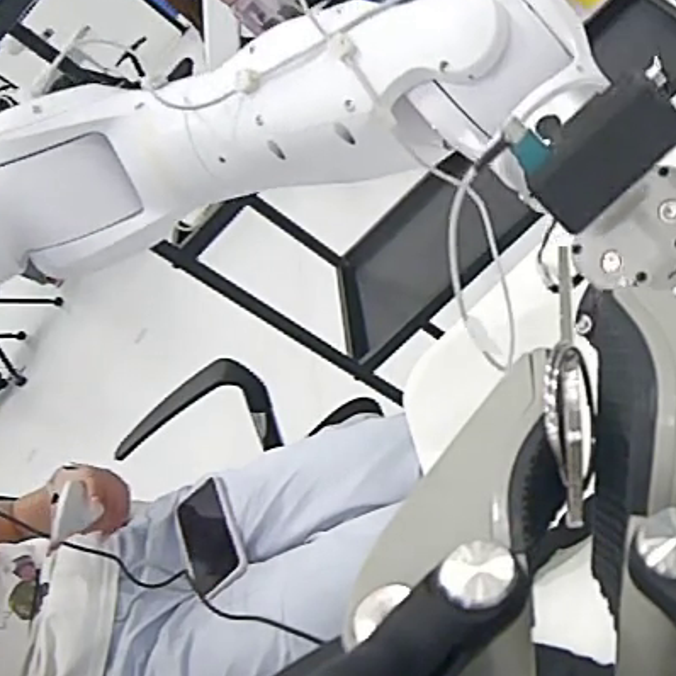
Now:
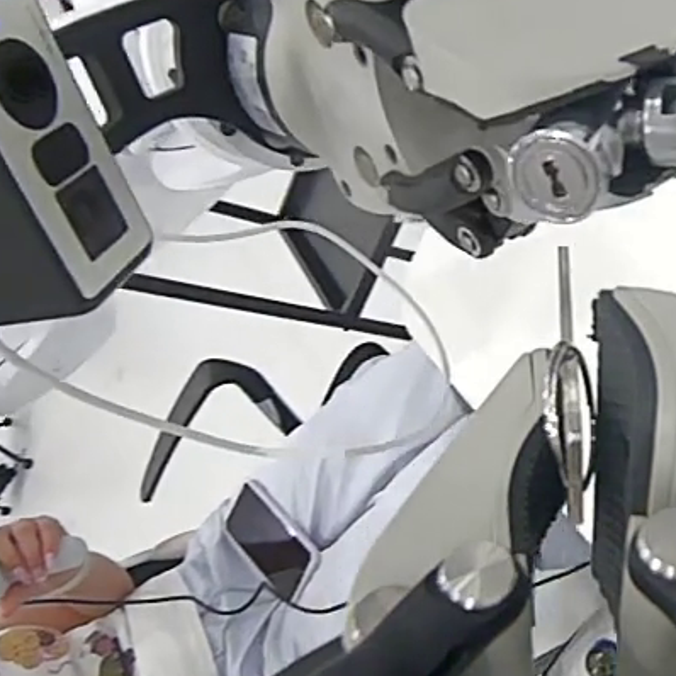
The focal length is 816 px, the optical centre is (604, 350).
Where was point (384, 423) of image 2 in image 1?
[351, 474]
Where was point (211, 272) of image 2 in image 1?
[262, 283]
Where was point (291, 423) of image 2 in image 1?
[273, 442]
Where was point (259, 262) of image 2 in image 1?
[307, 289]
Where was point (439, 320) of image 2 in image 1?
[431, 403]
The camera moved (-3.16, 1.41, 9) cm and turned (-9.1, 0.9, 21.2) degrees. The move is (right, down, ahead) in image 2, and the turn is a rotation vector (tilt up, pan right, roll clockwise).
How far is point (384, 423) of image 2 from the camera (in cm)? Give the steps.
In image 1: (351, 474)
Lens distortion: small
Corrected for the turn = (351, 474) rotated by (9.1, -0.9, -21.2) degrees = (380, 430)
Parallax in y = 430 - 423 = 7 px, too small to triangulate
Estimated depth ≈ 88.7 cm
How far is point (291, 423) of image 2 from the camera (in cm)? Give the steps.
In image 1: (273, 442)
Lens distortion: small
Corrected for the turn = (273, 442) rotated by (9.1, -0.9, -21.2) degrees = (296, 430)
Parallax in y = 430 - 423 = 7 px, too small to triangulate
Estimated depth ≈ 111.9 cm
